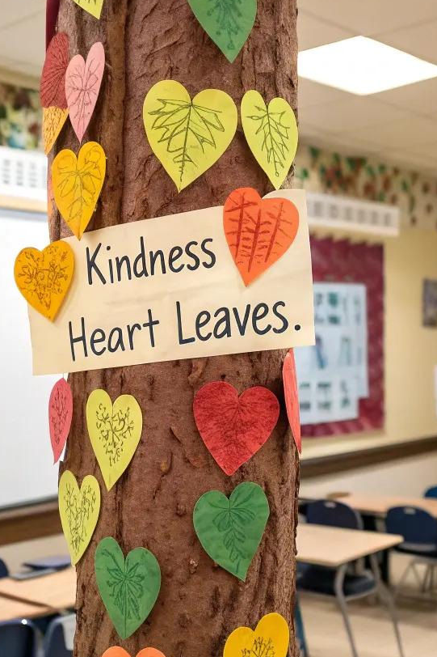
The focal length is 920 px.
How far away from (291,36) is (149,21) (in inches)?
6.8

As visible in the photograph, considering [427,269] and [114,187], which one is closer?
[114,187]

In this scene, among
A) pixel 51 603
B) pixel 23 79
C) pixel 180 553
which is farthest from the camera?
pixel 23 79

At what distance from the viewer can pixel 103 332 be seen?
103 centimetres

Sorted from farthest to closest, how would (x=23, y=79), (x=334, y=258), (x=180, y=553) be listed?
(x=334, y=258), (x=23, y=79), (x=180, y=553)

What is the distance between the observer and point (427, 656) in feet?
15.3

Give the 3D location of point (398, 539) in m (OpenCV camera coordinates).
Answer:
(0.89, 1.04, 4.50)

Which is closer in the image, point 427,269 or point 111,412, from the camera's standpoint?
point 111,412

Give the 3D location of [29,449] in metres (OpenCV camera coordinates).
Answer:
(-0.94, 0.60, 4.51)

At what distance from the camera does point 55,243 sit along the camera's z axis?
1094mm

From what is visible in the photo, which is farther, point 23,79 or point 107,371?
point 23,79

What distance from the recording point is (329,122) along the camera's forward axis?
5564 millimetres

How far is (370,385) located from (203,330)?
5714mm

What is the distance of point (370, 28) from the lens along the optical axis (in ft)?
13.0

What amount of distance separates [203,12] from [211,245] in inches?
9.6

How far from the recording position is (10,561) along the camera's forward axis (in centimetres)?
436

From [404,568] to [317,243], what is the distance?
2.42 meters

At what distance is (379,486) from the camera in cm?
662

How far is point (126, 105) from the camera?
1.02 m

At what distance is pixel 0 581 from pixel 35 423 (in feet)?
3.22

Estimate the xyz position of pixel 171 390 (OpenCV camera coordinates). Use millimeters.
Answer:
(-50, 66, 978)

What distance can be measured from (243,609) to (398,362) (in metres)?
6.05

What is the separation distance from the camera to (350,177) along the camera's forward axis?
6483mm
